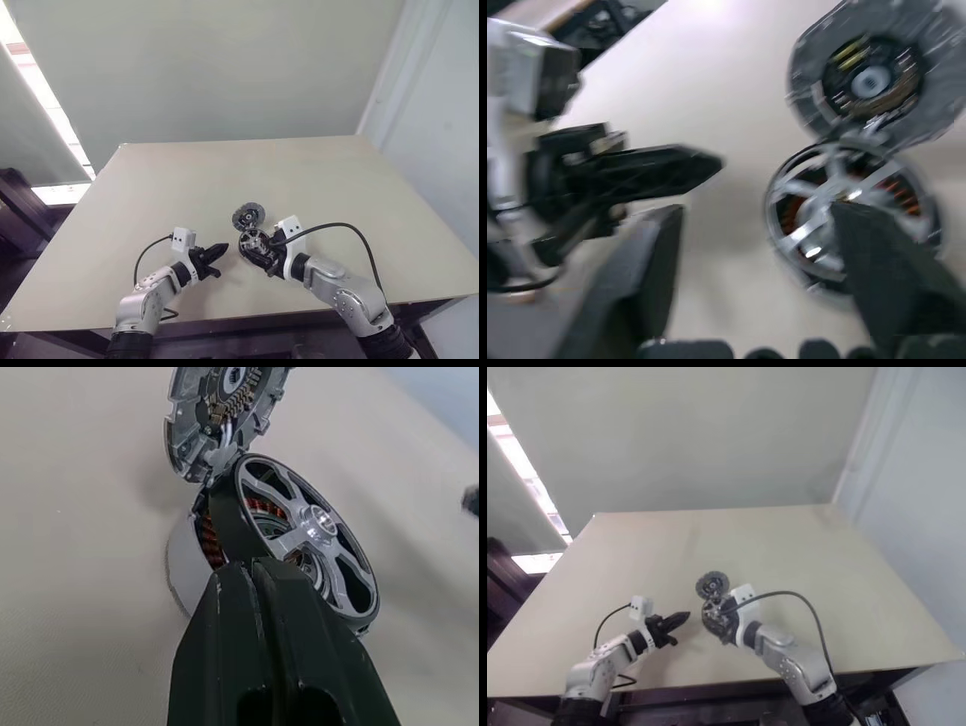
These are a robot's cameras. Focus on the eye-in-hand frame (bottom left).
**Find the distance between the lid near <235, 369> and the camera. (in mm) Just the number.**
139

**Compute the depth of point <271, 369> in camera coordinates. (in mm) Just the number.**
154

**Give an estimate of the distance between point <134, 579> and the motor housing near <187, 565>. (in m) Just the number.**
0.020

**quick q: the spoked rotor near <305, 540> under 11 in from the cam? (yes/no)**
yes

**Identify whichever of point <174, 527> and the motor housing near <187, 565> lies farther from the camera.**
point <174, 527>

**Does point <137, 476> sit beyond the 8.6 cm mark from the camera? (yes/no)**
yes

